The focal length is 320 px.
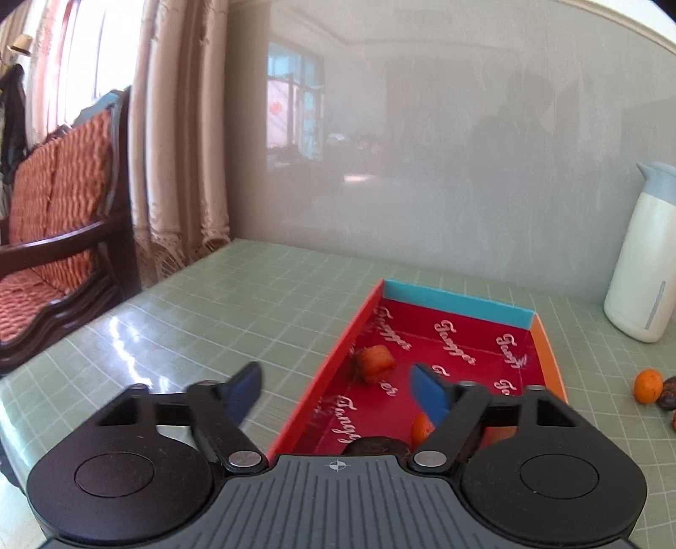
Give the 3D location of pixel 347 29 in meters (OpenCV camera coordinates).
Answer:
(0.018, -0.467, 0.416)

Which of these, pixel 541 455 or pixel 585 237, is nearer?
pixel 541 455

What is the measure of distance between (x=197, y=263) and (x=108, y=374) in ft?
0.91

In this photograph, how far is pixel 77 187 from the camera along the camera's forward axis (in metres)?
0.60

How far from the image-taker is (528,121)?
1.243 feet

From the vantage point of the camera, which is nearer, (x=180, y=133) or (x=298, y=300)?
(x=298, y=300)

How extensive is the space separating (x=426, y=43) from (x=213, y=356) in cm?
55.2

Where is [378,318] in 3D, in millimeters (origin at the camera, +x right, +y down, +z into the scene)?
(43, 28, 328)

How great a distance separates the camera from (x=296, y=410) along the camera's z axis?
0.16m

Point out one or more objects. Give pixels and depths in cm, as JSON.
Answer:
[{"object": "red box", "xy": [459, 305], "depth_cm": 30.2}]

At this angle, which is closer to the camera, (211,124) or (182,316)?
(182,316)

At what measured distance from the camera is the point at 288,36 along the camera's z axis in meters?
0.45

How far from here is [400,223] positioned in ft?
1.74

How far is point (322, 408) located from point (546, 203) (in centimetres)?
46.7

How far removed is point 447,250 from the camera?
51.7 centimetres

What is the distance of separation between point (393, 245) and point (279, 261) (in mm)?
202

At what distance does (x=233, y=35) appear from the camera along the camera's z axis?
19.03 inches

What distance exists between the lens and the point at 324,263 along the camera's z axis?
0.51 metres
